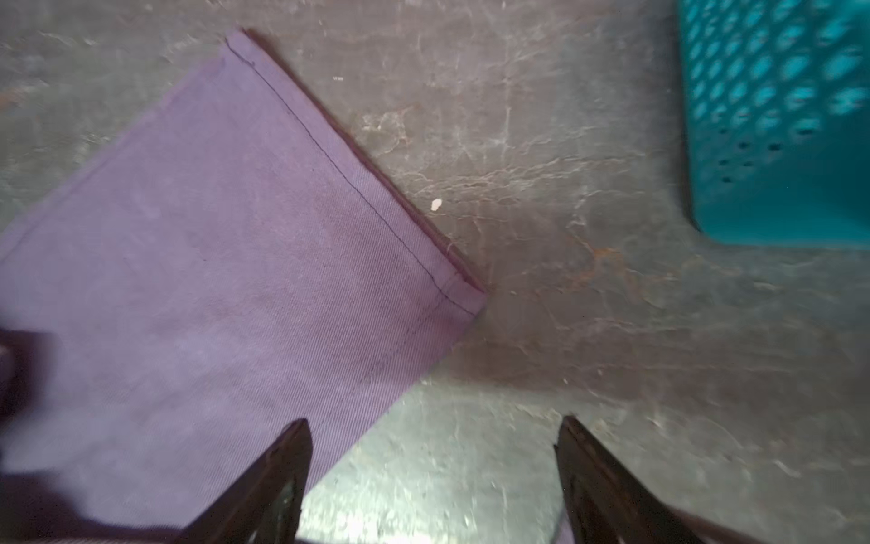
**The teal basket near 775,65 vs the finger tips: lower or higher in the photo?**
Higher.

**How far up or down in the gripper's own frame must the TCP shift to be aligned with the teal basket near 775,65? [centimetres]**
Up 10.0 cm.

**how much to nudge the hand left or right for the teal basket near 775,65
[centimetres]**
Right 13.0 cm.

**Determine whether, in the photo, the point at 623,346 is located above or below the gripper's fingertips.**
Above.

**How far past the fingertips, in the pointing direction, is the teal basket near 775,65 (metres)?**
0.073 m.

